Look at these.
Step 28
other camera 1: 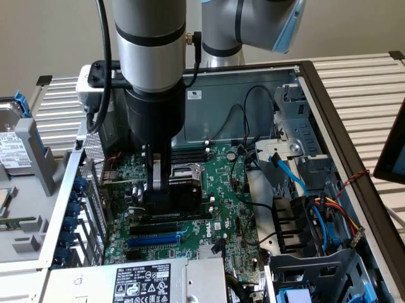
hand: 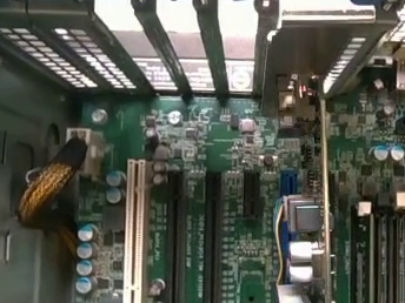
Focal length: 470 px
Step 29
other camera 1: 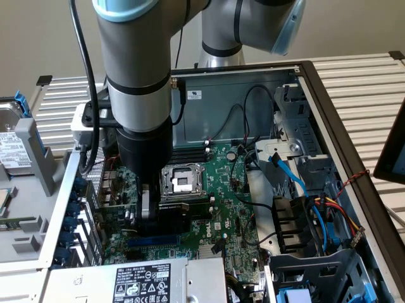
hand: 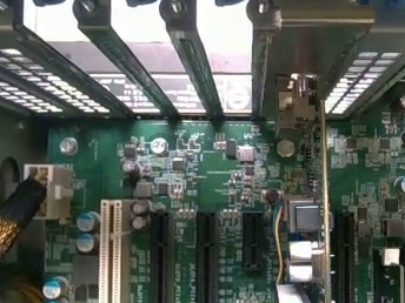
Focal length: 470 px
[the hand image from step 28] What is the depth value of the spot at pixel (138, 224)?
~248 millimeters

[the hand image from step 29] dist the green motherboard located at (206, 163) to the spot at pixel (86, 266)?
~71 millimeters

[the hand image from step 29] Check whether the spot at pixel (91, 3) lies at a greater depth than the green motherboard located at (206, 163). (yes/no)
no

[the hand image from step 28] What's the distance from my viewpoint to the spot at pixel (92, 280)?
~254 millimeters

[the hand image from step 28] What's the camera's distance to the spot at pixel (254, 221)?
~255 millimeters

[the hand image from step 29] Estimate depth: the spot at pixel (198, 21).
~115 millimeters

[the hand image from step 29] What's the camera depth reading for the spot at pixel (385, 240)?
~204 millimeters

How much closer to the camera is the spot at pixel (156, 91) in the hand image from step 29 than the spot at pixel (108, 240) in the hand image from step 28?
81 millimeters

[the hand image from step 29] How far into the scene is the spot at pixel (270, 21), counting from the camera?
~110 millimeters

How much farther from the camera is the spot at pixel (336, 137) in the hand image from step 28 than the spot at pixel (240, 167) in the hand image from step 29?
41 millimeters

